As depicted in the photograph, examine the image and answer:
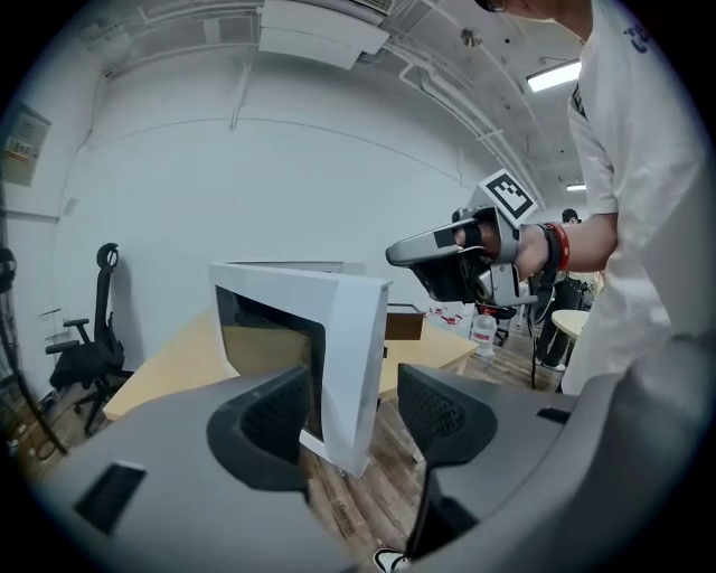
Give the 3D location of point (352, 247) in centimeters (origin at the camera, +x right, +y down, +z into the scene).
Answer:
(-4.6, -31.0, 146.9)

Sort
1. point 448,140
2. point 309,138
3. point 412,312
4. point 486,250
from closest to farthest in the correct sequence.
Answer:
1. point 486,250
2. point 412,312
3. point 309,138
4. point 448,140

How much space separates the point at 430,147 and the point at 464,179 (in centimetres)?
74.2

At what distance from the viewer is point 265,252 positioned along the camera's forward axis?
1187 mm

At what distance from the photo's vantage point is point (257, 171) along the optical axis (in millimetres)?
1063

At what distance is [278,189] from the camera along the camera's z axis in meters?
1.154

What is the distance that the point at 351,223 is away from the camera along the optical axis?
1435mm

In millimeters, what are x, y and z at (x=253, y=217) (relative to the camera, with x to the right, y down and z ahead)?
(-787, -493, 1111)

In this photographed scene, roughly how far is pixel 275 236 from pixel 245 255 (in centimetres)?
27.1

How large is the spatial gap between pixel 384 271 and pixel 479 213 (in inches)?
58.28

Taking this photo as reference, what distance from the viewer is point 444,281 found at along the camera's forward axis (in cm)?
20.8

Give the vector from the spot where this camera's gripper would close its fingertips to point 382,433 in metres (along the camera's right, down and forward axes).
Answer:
(0.144, 0.907, 0.754)

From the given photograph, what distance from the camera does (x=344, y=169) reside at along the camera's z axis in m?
1.341

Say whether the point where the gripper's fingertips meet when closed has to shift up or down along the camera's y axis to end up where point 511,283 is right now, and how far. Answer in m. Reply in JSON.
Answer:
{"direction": "up", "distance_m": 0.053}

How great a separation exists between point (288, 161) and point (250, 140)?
37.8cm

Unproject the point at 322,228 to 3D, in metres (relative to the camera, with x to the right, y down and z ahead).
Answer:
(-0.292, -0.448, 1.345)

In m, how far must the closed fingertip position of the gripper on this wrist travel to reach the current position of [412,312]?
0.549

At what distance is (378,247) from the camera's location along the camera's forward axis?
1567 millimetres

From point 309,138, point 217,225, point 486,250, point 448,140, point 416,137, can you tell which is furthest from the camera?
point 448,140

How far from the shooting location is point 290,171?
46.03 inches

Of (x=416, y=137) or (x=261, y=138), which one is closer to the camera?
(x=261, y=138)

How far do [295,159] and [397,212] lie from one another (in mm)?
1054

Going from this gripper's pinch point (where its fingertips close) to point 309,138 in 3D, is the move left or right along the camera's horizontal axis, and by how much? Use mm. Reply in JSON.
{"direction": "left", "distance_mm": 432}

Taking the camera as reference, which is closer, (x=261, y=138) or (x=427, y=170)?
(x=261, y=138)

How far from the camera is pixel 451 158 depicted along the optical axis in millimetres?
1863

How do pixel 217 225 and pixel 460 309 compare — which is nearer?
pixel 217 225

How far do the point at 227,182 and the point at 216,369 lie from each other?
132.9 cm
